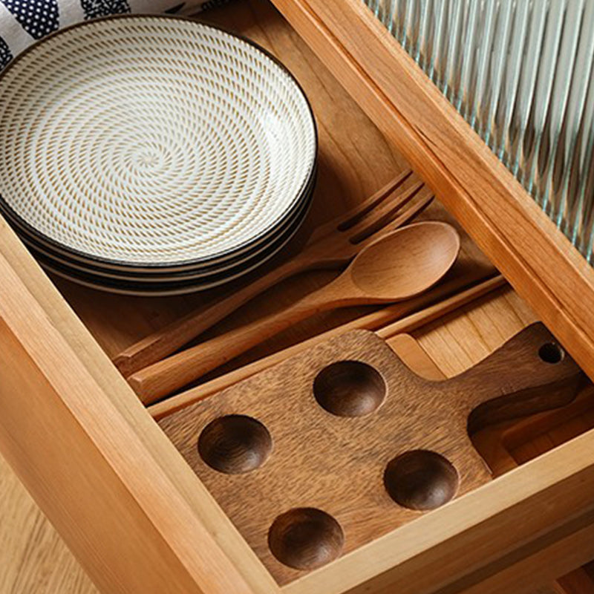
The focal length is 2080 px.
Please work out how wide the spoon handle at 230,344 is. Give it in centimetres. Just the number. 1.4
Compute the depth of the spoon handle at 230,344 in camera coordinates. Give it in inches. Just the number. 43.7
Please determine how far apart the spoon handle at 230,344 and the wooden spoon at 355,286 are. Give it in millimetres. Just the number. 77
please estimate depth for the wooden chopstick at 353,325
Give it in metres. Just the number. 1.123
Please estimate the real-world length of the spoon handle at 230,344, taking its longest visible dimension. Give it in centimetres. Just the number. 12.0
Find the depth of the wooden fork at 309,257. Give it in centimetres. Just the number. 115.3
